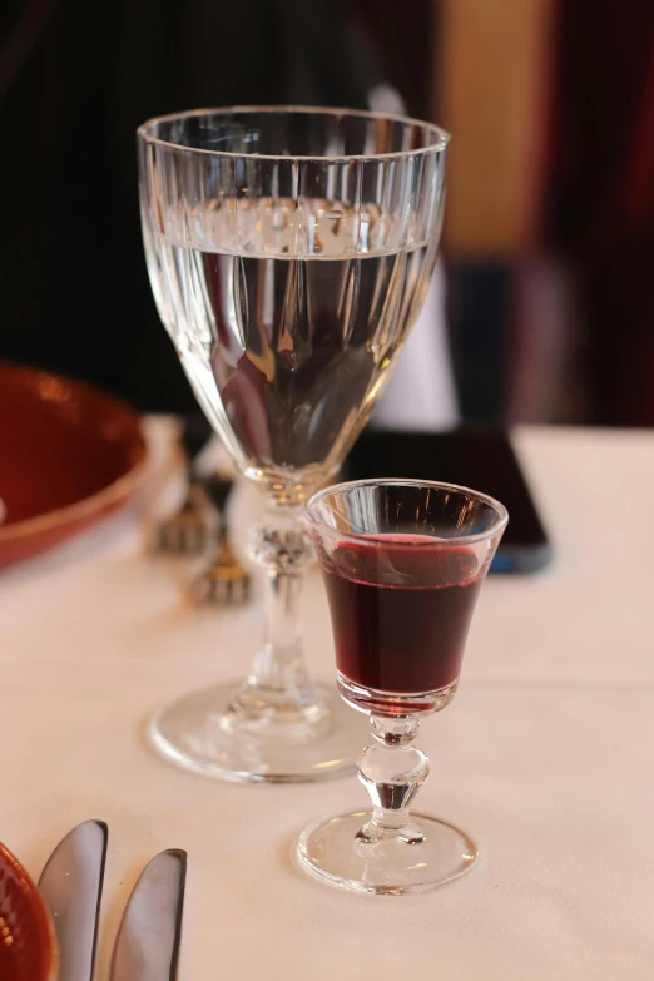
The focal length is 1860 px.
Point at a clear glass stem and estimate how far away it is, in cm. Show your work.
Position in the image: (281, 647)
Opposite edges: (281, 506), (281, 737)
Apparent size = 737 - 506 = 231 px
Actual size ~ 7.2 cm
Distance from the camera = focal length * actual size / apparent size = 1860 * 7.2 / 231 = 58.0 cm
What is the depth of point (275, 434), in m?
0.561
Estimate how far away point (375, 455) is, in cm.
76.8
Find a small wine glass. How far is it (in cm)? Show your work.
Position in the image: (396, 664)
Opposite edges: (385, 890), (407, 480)
Apparent size = sqrt((407 - 385)**2 + (890 - 480)**2) = 411 px
Actual size ~ 11.0 cm
Distance from the camera = focal length * actual size / apparent size = 1860 * 11.0 / 411 = 49.8 cm
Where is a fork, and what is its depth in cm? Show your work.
Position in the image: (194, 503)
Opposite edges: (182, 554), (199, 415)
Apparent size = sqrt((199 - 182)**2 + (554 - 415)**2) = 140 px
Actual size ~ 5.4 cm
Distance from the camera = focal length * actual size / apparent size = 1860 * 5.4 / 140 = 71.7 cm
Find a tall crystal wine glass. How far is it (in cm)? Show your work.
Position in the image: (283, 358)
Opposite edges: (258, 779), (298, 108)
Apparent size = sqrt((298 - 258)**2 + (779 - 108)**2) = 672 px
Actual size ~ 20.0 cm
Distance from the camera = focal length * actual size / apparent size = 1860 * 20.0 / 672 = 55.4 cm
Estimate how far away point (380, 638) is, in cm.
49.5
